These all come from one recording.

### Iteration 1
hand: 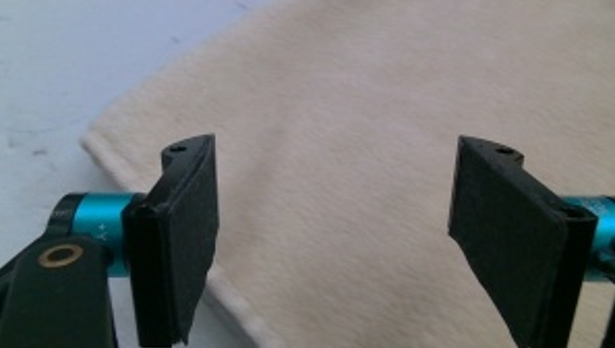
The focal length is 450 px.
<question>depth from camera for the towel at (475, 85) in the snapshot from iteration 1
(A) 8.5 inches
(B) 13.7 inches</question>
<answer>(A)</answer>

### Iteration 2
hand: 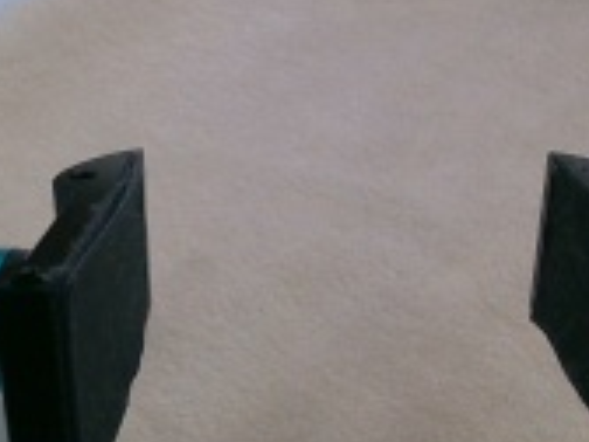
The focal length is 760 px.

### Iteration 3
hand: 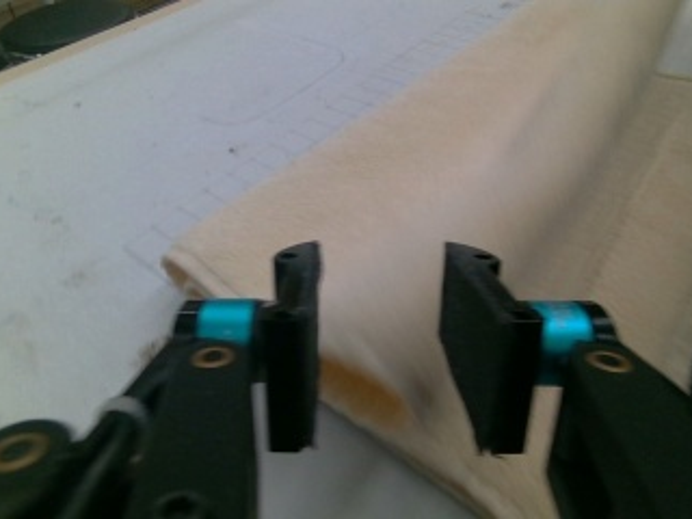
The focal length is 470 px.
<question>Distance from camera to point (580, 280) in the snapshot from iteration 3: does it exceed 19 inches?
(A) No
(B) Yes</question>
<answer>(A)</answer>
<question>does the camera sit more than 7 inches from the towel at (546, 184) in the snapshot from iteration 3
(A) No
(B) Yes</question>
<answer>(B)</answer>
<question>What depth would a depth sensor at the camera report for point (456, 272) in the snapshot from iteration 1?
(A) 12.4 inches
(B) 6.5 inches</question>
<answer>(B)</answer>
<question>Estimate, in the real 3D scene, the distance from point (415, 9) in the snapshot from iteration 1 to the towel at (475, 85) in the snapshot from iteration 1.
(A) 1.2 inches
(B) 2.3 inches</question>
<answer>(B)</answer>
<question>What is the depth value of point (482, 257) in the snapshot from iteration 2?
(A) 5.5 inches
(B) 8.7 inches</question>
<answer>(B)</answer>
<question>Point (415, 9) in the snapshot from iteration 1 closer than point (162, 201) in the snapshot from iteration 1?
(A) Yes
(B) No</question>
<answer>(B)</answer>
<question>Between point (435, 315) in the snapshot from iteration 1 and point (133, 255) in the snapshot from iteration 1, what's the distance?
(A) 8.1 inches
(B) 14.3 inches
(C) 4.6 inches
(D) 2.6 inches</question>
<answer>(C)</answer>
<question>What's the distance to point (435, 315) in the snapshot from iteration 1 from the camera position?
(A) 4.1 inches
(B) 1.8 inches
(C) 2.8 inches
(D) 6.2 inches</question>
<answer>(D)</answer>
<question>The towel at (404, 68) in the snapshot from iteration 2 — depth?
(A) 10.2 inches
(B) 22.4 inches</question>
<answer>(A)</answer>
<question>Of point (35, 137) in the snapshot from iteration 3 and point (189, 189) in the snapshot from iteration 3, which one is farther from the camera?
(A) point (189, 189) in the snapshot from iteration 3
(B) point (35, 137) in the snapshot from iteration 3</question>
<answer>(B)</answer>
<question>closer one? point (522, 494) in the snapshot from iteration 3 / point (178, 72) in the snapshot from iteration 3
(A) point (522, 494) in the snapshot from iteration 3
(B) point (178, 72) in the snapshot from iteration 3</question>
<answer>(A)</answer>
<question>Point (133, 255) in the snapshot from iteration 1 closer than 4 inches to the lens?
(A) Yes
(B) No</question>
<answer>(A)</answer>
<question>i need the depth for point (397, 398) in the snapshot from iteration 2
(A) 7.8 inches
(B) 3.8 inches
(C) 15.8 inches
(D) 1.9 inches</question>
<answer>(A)</answer>
